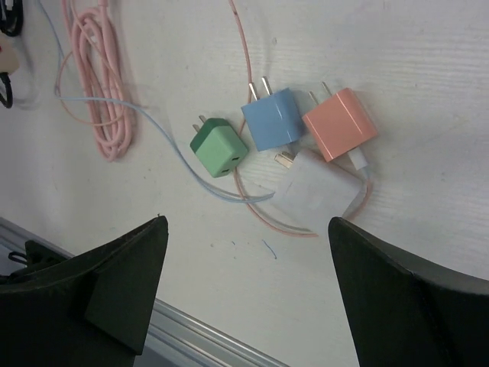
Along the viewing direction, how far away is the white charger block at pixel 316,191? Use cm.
24.1 centimetres.

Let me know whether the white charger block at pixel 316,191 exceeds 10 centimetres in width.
no

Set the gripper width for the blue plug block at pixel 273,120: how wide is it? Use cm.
That'd be about 4.4 centimetres.

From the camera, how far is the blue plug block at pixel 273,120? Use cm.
Depth: 24.6 centimetres.

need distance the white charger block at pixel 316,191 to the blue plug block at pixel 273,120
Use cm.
Roughly 6.7 centimetres.

